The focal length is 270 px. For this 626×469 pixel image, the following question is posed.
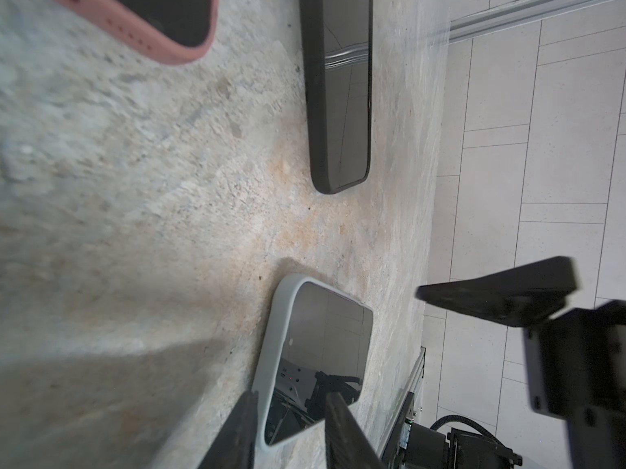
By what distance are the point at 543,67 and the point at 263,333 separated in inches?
31.98

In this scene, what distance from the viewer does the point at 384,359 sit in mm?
340

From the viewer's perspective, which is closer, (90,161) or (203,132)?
(90,161)

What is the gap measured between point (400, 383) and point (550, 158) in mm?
548

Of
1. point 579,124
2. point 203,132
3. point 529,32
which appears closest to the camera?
point 203,132

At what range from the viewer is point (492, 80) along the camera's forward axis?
677mm

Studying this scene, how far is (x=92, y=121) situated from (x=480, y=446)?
0.510m

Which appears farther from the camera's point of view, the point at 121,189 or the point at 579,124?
the point at 579,124

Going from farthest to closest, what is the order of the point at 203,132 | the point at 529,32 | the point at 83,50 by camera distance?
the point at 529,32 → the point at 203,132 → the point at 83,50

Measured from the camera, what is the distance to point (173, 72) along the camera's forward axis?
79 mm

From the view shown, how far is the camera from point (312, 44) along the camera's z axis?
0.444 ft

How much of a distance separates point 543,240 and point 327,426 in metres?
0.728

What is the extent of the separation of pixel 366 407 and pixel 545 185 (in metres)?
0.617

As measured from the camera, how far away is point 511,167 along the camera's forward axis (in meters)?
0.655

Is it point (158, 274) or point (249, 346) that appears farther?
point (249, 346)

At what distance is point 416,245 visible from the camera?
0.481 metres

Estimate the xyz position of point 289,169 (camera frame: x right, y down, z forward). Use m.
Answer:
(-0.012, -0.029, 0.134)

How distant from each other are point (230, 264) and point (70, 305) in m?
0.050

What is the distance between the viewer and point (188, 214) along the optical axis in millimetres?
85

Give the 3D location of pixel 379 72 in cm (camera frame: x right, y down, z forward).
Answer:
(5.6, -12.9, 24.5)

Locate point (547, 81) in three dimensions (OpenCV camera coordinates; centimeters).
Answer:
(49.0, -29.9, 63.3)

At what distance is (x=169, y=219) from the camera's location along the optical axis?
0.259 feet

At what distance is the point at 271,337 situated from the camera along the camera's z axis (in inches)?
4.70
